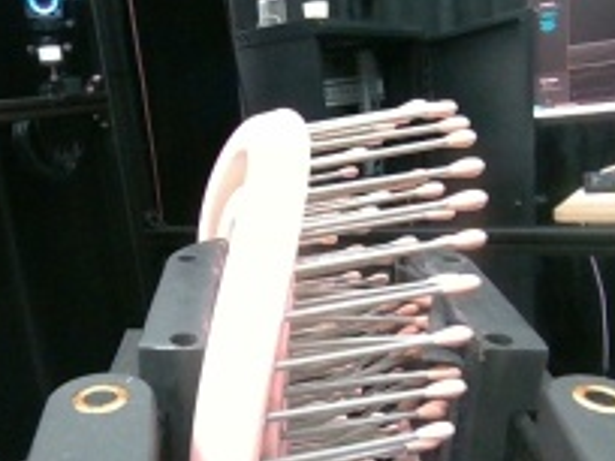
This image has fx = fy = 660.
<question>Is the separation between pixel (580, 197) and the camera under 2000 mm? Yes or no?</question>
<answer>yes</answer>
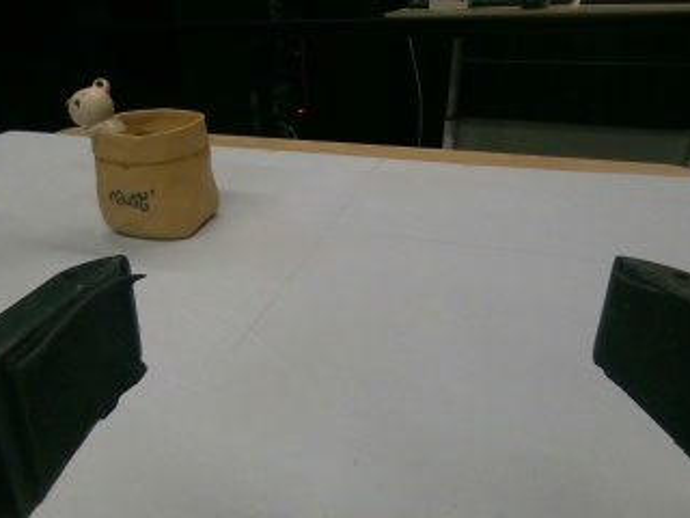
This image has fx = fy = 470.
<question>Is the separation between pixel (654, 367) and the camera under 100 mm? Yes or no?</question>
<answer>yes</answer>
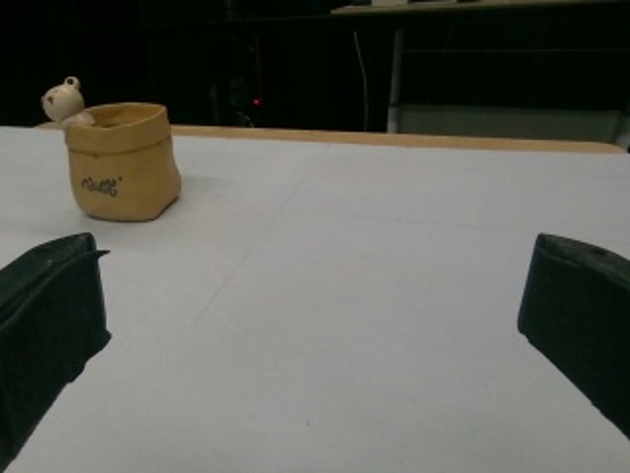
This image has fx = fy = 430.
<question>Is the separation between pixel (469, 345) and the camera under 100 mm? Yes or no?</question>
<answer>no</answer>
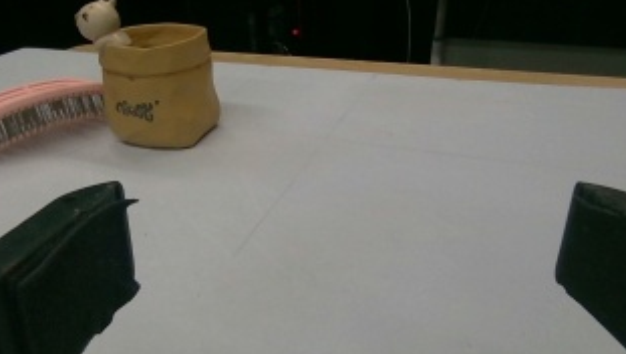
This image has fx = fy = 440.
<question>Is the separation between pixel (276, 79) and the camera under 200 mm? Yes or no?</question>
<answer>no</answer>
